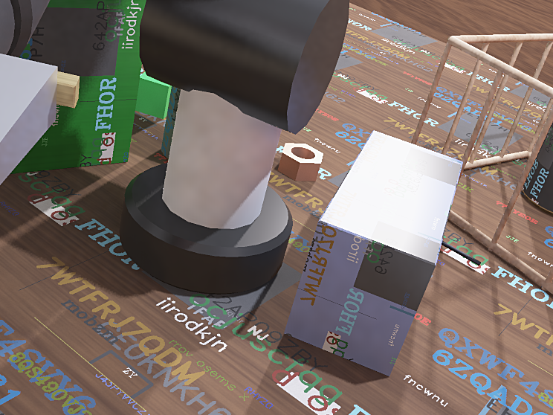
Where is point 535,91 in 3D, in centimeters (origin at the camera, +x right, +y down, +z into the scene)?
(33.1, -14.8, 94.6)

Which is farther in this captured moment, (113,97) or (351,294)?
(113,97)

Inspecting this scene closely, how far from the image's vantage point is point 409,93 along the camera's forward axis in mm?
829

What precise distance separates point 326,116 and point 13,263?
0.375m

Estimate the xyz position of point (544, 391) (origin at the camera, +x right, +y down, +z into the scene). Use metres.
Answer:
(0.158, 0.109, 0.438)

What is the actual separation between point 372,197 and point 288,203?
142mm

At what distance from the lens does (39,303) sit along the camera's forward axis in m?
0.402

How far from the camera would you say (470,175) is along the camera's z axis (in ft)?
2.224

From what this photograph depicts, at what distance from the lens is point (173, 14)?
14.99 inches

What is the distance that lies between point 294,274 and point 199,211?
0.084m

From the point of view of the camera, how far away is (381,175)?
0.451 m

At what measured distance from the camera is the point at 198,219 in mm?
439

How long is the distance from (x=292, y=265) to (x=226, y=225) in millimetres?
68

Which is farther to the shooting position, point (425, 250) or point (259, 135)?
point (259, 135)

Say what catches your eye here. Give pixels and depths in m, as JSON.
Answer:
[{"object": "nut", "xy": [300, 162], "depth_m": 0.582}, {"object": "box", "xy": [374, 252], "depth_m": 0.385}]

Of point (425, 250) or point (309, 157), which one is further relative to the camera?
point (309, 157)

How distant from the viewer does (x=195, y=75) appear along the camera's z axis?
1.284 feet

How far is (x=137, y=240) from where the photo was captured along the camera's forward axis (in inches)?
17.26
